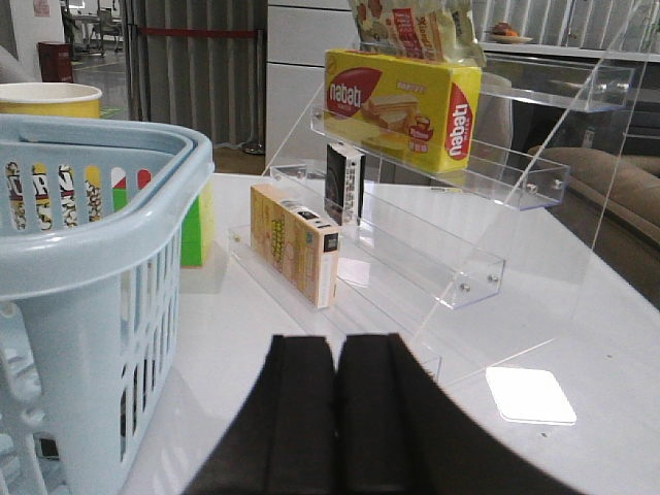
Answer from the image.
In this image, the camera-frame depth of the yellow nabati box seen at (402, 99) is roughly 0.48m.
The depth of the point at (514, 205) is 0.38m.
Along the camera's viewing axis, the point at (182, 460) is 0.33m out.
